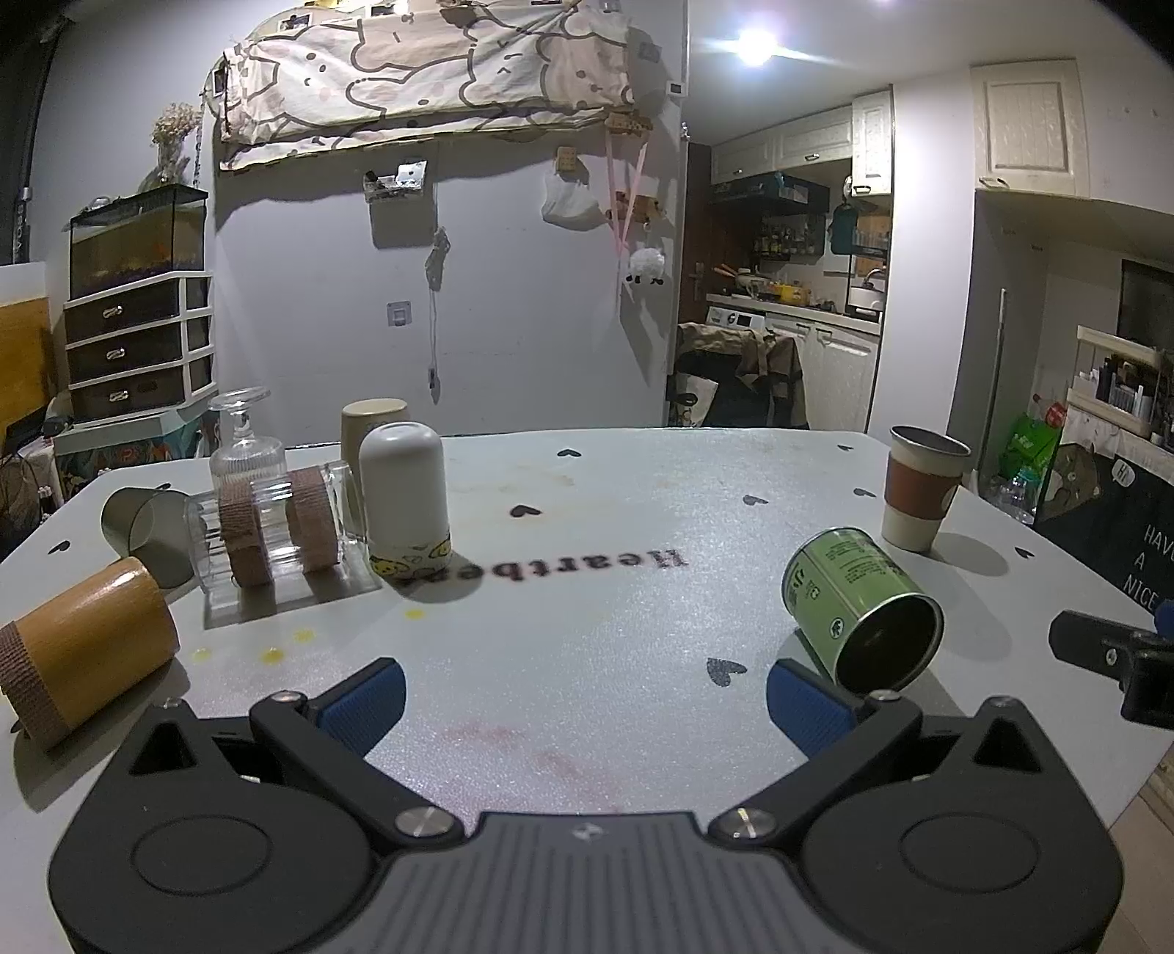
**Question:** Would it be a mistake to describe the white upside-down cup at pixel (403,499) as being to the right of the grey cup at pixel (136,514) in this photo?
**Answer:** no

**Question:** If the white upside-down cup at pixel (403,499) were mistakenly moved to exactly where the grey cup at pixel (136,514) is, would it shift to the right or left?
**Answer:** left

